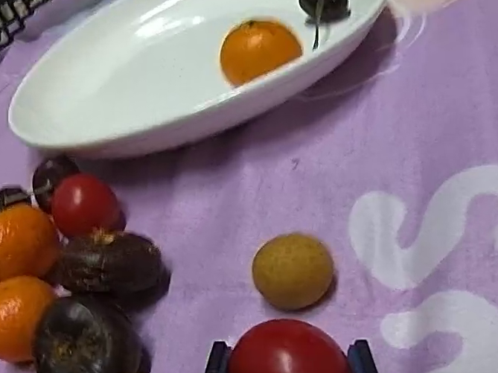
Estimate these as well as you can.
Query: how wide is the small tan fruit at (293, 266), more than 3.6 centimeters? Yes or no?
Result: No
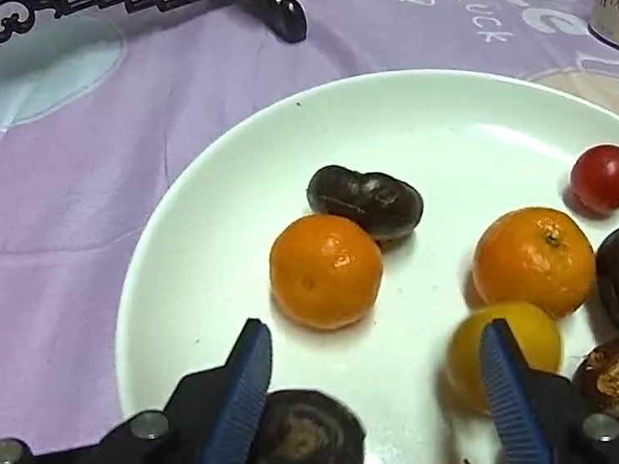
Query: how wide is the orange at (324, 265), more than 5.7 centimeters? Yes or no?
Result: No
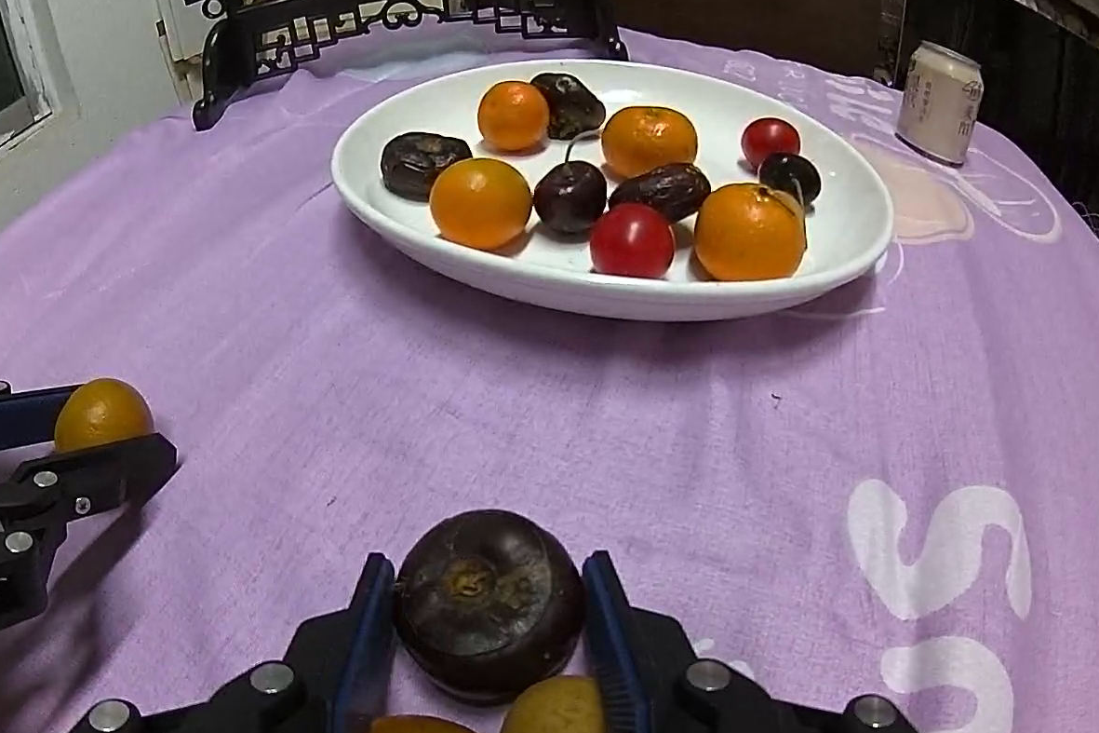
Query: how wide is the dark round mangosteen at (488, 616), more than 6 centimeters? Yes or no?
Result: No
